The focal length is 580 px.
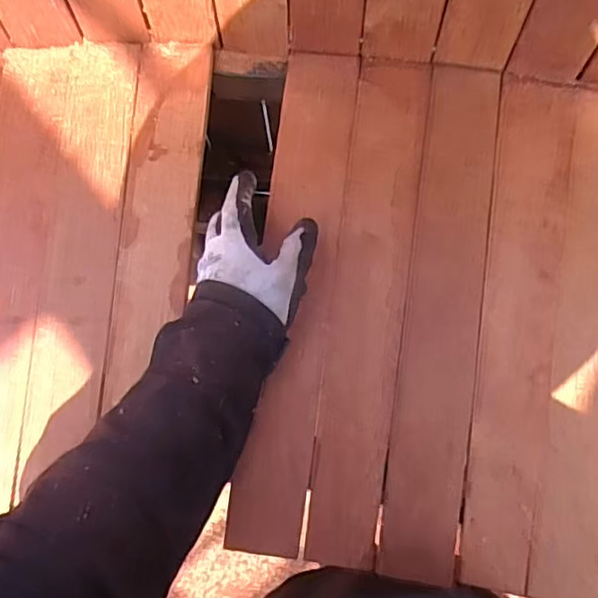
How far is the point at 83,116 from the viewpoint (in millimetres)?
526

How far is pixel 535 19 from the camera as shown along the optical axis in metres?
0.469

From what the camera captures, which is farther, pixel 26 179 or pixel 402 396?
pixel 26 179

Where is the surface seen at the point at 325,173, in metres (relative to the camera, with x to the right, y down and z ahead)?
(0.023, -0.107, 0.497)

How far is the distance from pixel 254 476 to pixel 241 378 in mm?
80

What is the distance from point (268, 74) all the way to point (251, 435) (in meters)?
0.334

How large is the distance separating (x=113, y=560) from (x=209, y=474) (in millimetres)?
78

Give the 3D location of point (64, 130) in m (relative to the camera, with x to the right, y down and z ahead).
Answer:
(-0.211, -0.151, 0.522)

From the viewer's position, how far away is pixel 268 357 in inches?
16.19

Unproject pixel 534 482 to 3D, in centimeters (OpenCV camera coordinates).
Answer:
(16.8, 13.1, 41.6)

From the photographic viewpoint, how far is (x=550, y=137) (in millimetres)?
499

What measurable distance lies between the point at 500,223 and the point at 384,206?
9.5 centimetres

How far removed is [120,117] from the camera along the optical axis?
0.522 metres

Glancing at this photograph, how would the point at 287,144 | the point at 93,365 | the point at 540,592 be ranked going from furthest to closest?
the point at 287,144
the point at 93,365
the point at 540,592

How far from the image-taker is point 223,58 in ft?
1.788

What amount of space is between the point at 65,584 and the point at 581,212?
450 mm

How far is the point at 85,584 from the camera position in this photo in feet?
1.028

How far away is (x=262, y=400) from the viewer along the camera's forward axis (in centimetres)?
43.9

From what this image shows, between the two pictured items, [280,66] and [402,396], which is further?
[280,66]

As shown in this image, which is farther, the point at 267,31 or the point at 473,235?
the point at 267,31

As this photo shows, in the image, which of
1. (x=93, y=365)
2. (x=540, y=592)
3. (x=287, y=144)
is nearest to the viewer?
(x=540, y=592)

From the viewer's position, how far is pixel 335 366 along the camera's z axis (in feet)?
1.461

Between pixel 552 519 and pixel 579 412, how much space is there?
0.079 metres
